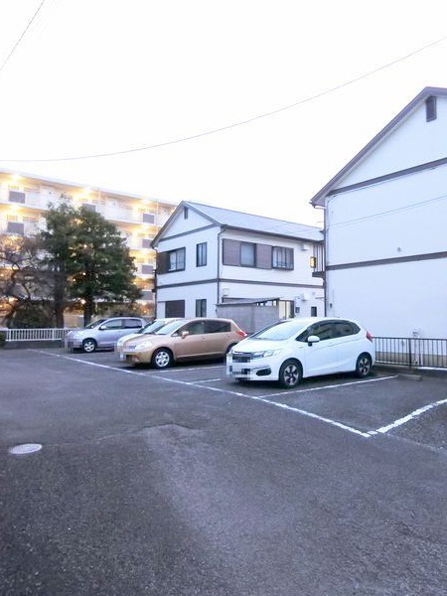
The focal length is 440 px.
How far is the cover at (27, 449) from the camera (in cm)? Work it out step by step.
Edges: (9, 451), (42, 447)
Real size ≈ 38.9 cm
Size in pixels = √((42 − 9)² + (451 − 447)²) = 33 px
Depth = focal length × real size / size in pixels = 440 × 38.9 / 33 = 518.7 cm
